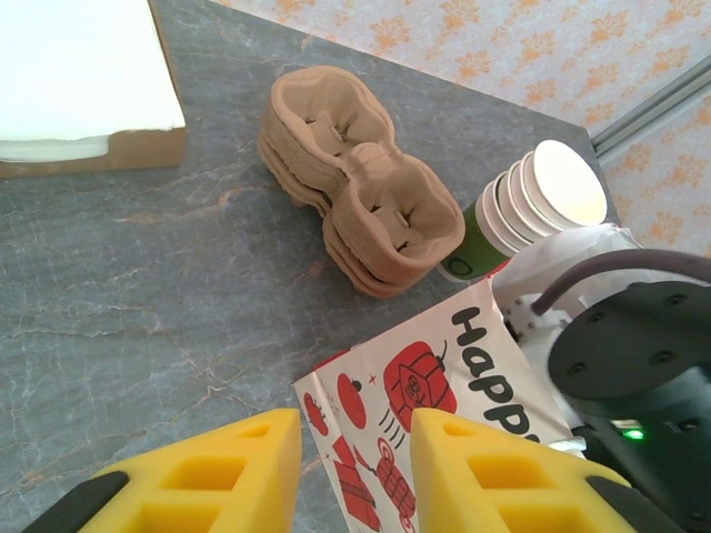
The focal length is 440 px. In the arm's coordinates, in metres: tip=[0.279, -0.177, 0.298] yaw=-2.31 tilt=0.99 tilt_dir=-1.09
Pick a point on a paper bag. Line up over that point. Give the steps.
Paper bag: pixel (367, 444)
Spot straight below the gripper: (181, 465)
Gap right in the image: about 0.104 m
Gap up in the image: about 0.011 m
Image right, in the arm's axes = (cos(yaw), sin(yaw)) = (cos(-2.31), sin(-2.31)) = (-0.674, -0.739)
Image up, in the arm's axes = (-sin(yaw), cos(yaw)) = (0.739, -0.674)
Move = gap right * image right + gap up * image up = 0.104 * (-0.674, -0.739) + 0.011 * (0.739, -0.674) = (-0.062, -0.084) m
Target = tip + move = (0.279, -0.177) + (-0.062, -0.084) = (0.217, -0.261) m
Length of the move = sqrt((-0.062)^2 + (-0.084)^2) = 0.104 m
Lined up already (within 0.02 m)? 0.104 >= 0.02, so no
